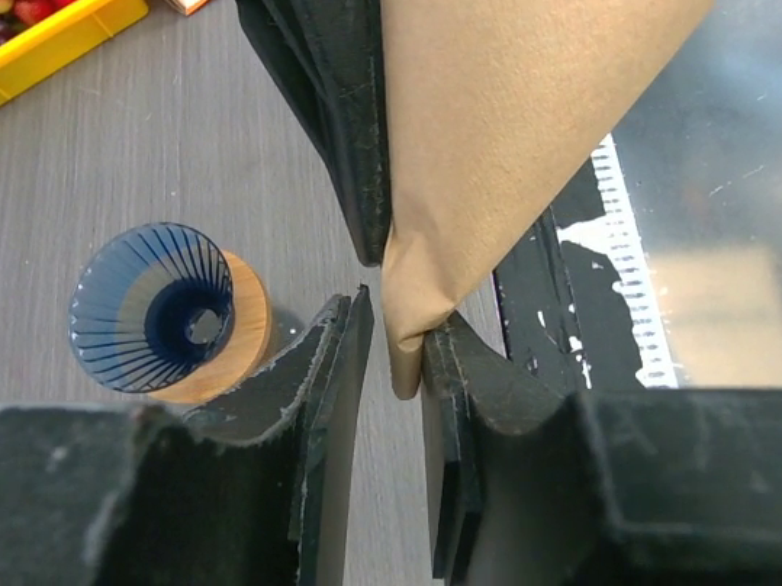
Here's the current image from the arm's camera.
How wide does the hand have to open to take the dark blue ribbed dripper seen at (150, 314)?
9.0cm
